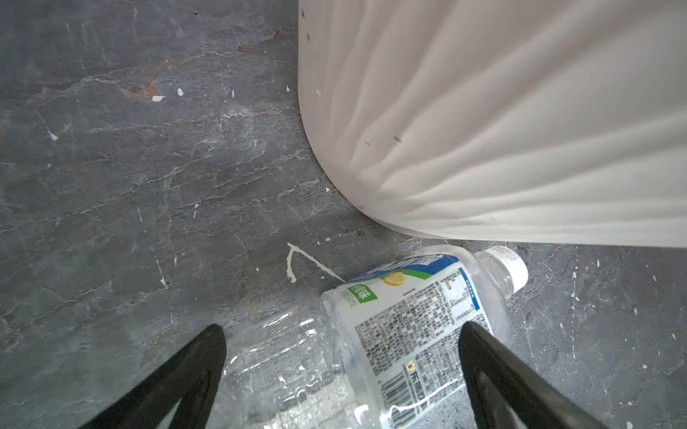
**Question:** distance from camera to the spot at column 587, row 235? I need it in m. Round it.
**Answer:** around 0.07m

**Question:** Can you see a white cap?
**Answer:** yes

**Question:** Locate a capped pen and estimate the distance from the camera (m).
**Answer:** capped pen not visible

